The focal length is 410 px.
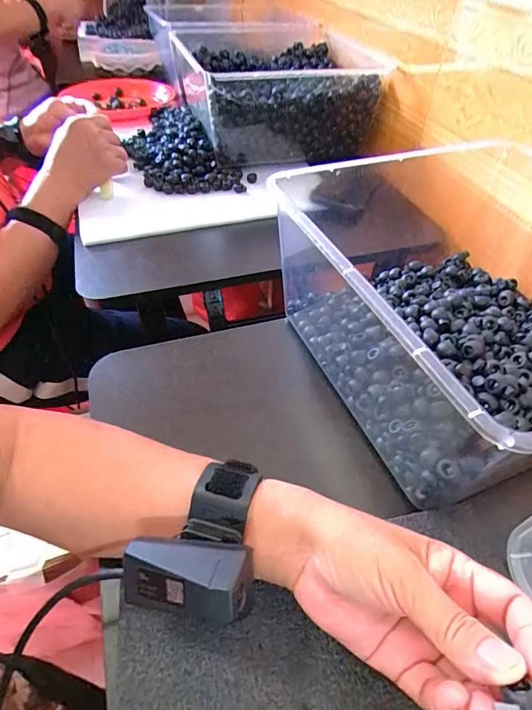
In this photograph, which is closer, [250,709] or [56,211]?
[250,709]

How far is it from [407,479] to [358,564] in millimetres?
121

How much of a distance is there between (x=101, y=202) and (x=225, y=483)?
515mm

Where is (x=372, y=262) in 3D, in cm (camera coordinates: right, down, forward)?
(14.4, -12.5, 55.7)

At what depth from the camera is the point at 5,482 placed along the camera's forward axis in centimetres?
25.7

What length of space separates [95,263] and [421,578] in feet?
1.576

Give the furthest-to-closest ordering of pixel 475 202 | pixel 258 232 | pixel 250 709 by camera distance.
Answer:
pixel 258 232 → pixel 475 202 → pixel 250 709

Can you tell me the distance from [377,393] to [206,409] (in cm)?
15.3

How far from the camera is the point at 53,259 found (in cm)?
59.9

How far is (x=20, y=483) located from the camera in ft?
0.843

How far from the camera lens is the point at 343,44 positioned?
79.7cm

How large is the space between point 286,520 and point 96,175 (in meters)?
0.587

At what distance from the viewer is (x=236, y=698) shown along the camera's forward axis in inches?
9.00

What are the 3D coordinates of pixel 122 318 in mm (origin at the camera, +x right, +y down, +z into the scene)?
(-235, -59, 675)

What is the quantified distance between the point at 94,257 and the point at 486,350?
455mm

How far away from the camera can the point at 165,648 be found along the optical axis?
0.793 ft

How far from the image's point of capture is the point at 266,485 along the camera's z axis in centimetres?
25.4

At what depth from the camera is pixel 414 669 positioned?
0.205 meters

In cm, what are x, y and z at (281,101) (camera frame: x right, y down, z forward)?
(2.3, -38.9, 63.6)

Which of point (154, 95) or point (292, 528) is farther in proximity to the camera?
point (154, 95)

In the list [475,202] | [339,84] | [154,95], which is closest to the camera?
[475,202]

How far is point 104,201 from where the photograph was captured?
60.9 centimetres

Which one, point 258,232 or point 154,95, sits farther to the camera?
point 154,95
